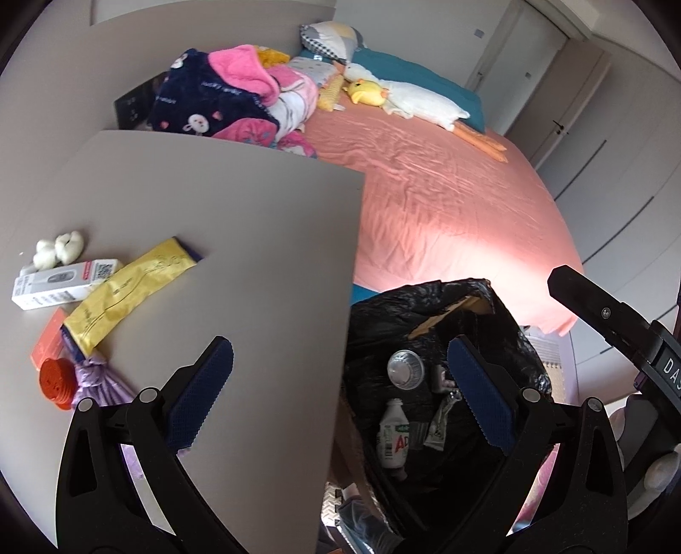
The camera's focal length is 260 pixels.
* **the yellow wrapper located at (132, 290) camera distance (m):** 0.16
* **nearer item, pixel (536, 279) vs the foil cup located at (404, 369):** foil cup located at (404, 369)
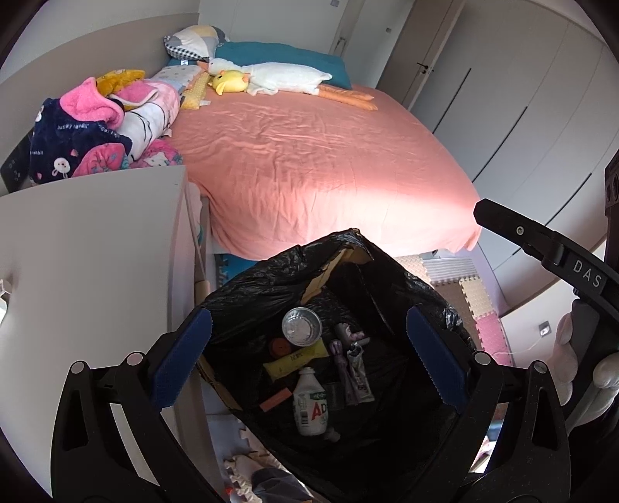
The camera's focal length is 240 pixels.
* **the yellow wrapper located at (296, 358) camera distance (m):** 0.43
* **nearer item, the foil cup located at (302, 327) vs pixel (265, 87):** foil cup located at (302, 327)
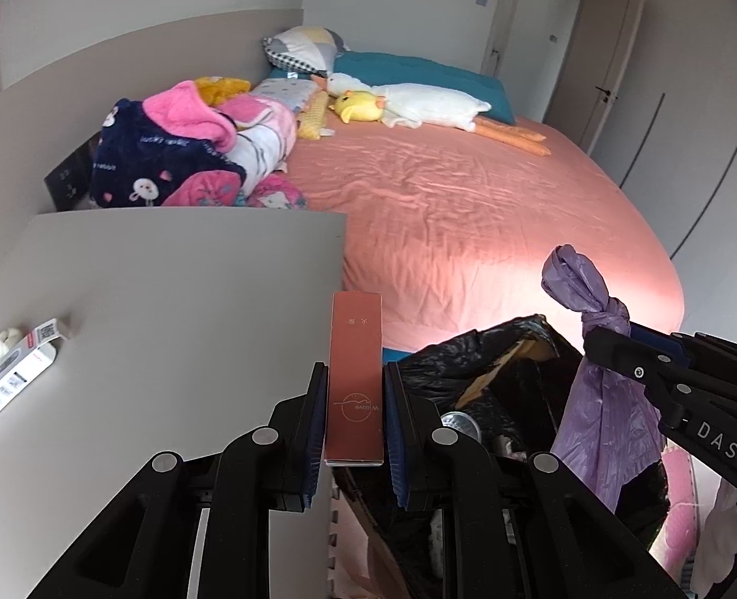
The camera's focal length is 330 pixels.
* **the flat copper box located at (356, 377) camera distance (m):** 0.11
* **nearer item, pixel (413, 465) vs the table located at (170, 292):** pixel (413, 465)
